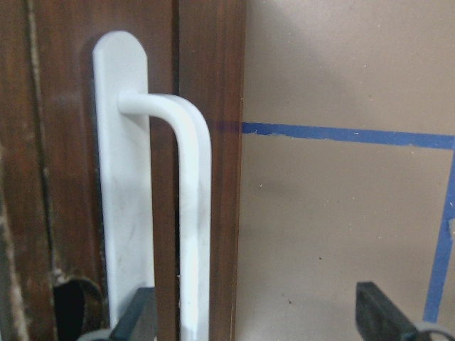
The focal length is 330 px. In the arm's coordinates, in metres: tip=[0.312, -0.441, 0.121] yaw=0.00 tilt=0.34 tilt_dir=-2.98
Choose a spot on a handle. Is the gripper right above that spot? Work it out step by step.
Handle: pixel (125, 106)
Where the gripper would land: (293, 217)
Offset right in the image ~ -0.033 m
Offset up in the image ~ 0.088 m
Image right, in the arm's axes = (cos(yaw), sin(yaw)) = (cos(0.00), sin(0.00)) = (1.000, 0.000)
Image up, in the arm's axes = (-sin(yaw), cos(yaw)) = (0.000, 1.000)
Move = offset right * image right + offset up * image up = -0.033 * (1.000, 0.000) + 0.088 * (0.000, 1.000) = (-0.033, 0.088) m
Target = tip + move = (0.312, -0.441) + (-0.033, 0.088) = (0.279, -0.353) m
Distance to move = sqrt((-0.033)**2 + 0.088**2) = 0.094 m
Lined up (within 0.02 m)? 0.094 >= 0.02, so no
